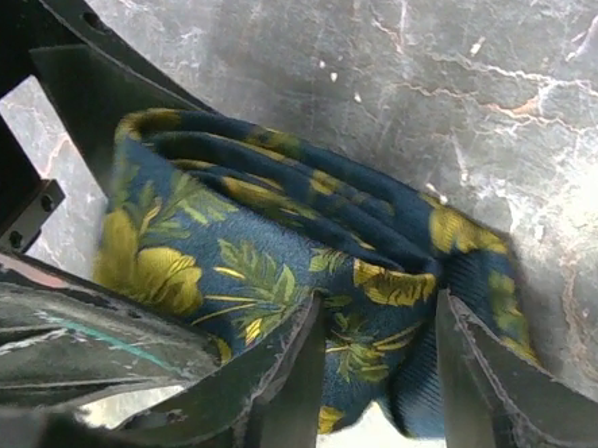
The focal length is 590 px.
depth to the point at (174,425):
2.8 inches.
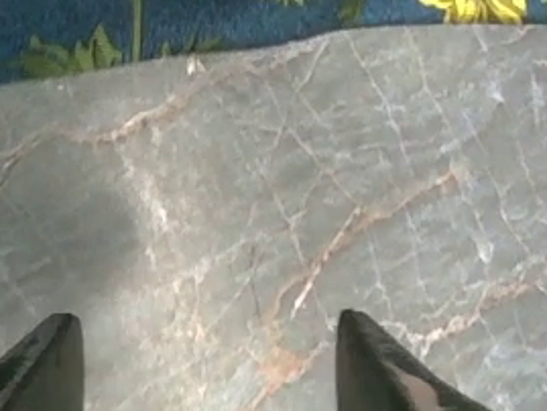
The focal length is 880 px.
depth to the point at (247,346):
8.5 inches.
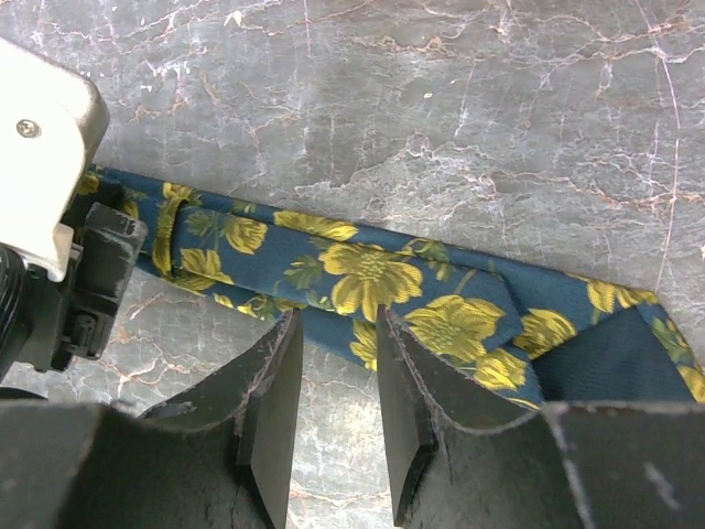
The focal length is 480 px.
depth to the point at (260,247):
9.0 inches.
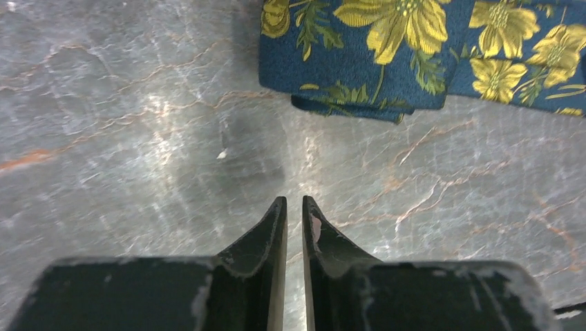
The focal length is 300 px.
depth to the point at (152,234):
6.4 inches.
